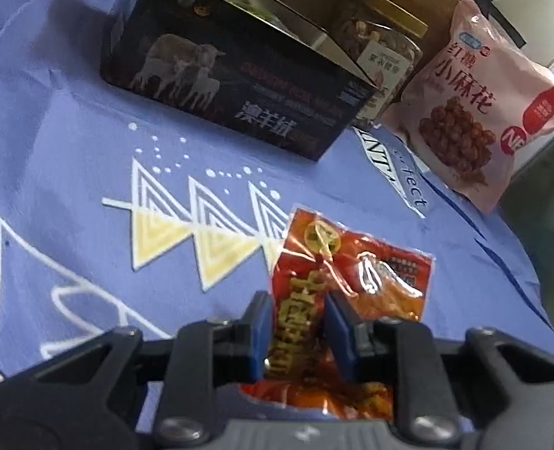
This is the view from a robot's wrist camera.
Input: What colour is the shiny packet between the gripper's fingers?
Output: Red and orange
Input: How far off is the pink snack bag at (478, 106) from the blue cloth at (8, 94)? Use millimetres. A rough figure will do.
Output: 532 mm
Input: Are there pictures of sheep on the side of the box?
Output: Yes, the box has sheep pictured on its side.
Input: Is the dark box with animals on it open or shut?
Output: Open
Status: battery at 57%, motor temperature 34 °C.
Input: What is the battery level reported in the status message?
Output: The battery level is 57%.
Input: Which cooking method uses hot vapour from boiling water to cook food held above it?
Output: Steaming
